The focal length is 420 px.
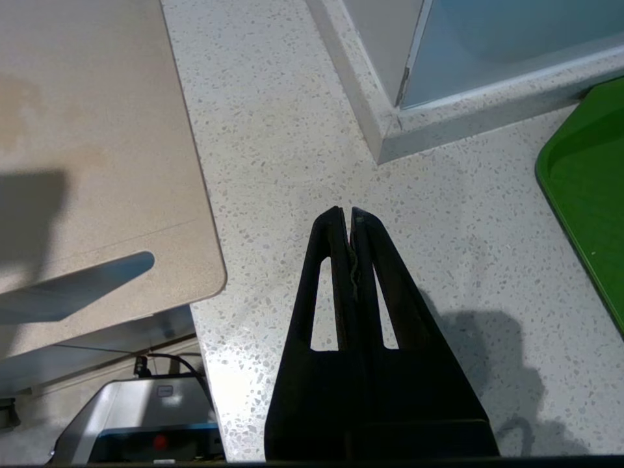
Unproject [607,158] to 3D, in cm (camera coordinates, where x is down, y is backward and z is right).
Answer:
(-6.2, -34.5, 24.4)

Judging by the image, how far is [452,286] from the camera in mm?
313

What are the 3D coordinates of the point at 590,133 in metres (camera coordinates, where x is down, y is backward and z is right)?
(-0.083, -0.344, 0.229)

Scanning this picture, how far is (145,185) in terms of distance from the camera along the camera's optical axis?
344 mm

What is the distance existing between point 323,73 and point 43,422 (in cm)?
114.3

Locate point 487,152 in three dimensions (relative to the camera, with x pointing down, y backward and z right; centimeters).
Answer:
(-6.9, -35.4, 14.8)

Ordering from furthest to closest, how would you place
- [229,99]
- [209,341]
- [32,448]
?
1. [32,448]
2. [229,99]
3. [209,341]

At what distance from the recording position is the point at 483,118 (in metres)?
0.340

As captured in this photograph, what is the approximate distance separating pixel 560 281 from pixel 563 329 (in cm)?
3.6

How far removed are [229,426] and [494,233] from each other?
0.797 ft

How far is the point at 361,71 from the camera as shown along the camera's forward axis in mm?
342

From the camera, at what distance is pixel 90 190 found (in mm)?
343

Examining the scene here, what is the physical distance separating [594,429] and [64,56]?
1.773ft

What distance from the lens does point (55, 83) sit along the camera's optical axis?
38.7 cm

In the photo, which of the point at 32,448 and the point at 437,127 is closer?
the point at 437,127

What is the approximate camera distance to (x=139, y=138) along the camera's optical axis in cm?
36.2

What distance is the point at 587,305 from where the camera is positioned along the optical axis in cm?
30.7

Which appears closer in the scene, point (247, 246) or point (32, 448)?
point (247, 246)

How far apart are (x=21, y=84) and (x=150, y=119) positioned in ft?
0.444

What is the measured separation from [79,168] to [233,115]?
137 millimetres

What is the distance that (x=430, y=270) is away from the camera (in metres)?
0.318

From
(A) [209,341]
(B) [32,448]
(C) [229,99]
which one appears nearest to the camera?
(A) [209,341]
